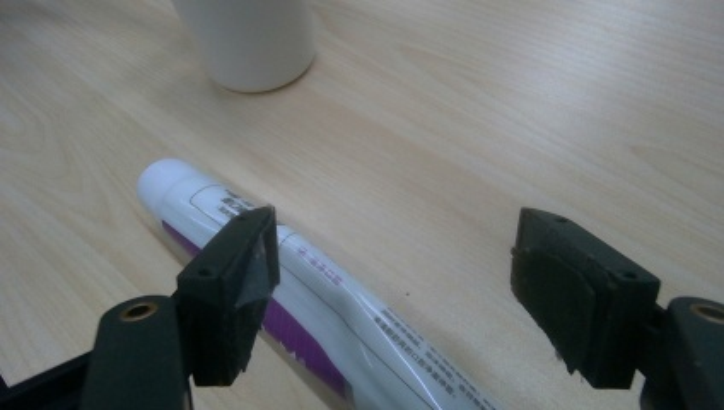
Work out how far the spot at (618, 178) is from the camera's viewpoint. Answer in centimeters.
17.8cm

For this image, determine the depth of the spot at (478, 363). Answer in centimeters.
13.6cm

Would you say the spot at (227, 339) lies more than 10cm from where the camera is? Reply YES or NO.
NO

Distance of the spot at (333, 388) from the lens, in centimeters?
11.6cm

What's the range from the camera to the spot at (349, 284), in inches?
4.7in

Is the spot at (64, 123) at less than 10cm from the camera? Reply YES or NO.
NO

